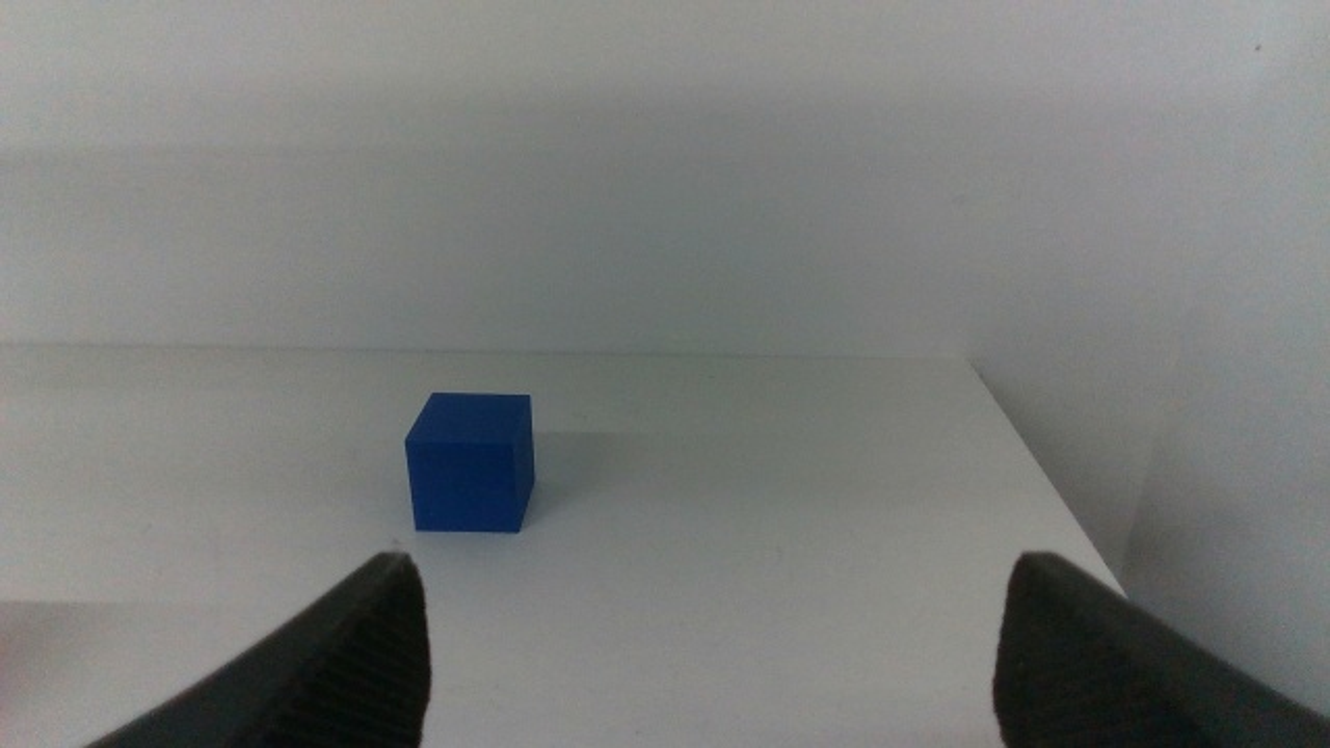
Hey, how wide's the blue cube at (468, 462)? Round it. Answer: roughly 6 cm
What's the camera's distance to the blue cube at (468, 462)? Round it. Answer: roughly 44 cm
